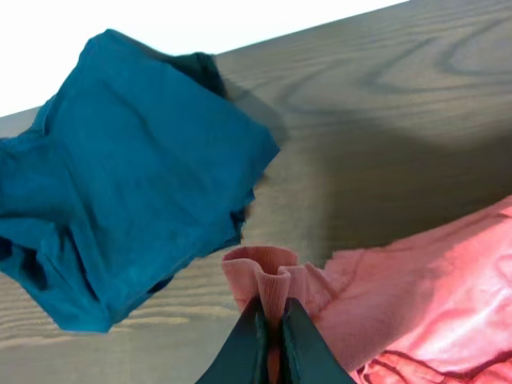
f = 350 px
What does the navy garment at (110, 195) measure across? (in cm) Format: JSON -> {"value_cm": 31.9}
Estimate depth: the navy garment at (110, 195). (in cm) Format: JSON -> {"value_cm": 36.2}
